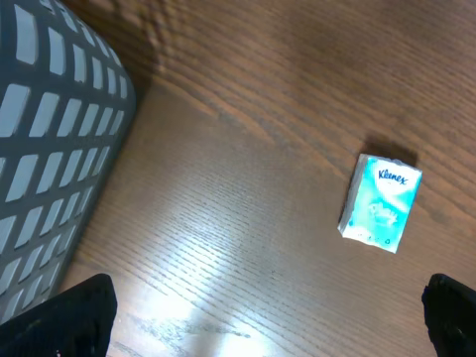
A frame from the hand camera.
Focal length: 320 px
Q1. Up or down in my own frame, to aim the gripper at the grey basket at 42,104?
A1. up

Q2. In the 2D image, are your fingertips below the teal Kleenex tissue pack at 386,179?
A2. yes

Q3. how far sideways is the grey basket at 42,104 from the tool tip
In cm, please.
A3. left by 10.9 centimeters

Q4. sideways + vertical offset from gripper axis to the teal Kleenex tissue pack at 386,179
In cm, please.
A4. right by 10.1 centimeters, then down by 4.8 centimeters

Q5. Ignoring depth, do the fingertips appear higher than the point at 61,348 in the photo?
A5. yes

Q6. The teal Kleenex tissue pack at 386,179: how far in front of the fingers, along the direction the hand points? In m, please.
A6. 0.174 meters

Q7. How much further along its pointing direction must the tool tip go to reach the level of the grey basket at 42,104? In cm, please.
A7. 8.5 centimeters

